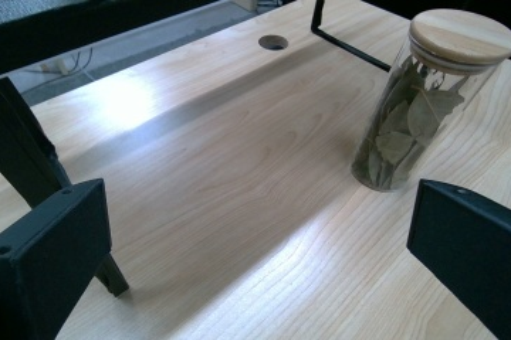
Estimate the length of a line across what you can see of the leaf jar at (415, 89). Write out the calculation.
True size ≈ 6.2 cm
Edges: (390, 68), (450, 118)
Size in pixels = √((450 - 390)² + (118 - 68)²) = 78 px
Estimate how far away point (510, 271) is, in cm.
6.5
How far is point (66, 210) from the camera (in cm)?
7.2
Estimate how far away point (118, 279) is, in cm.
25.1
